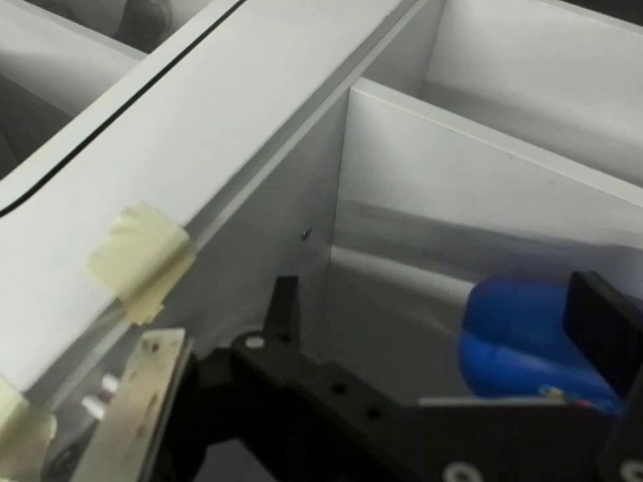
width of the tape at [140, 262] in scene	2.2 cm
